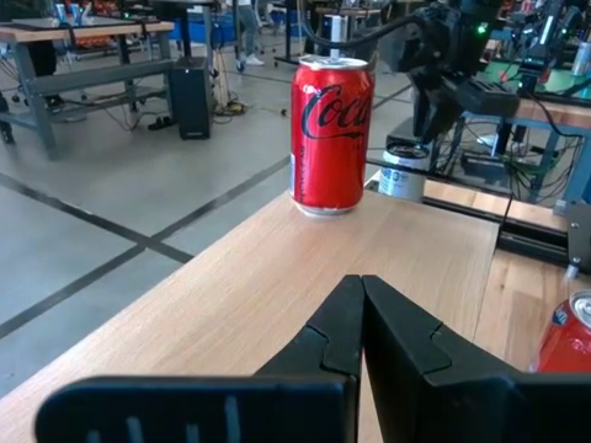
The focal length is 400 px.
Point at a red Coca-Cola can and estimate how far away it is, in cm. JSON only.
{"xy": [333, 80], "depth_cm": 26.0}
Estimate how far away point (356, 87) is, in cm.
26.7
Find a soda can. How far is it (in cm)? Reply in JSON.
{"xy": [582, 62], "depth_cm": 181.5}
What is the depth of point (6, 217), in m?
2.179
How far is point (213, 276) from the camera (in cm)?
27.5
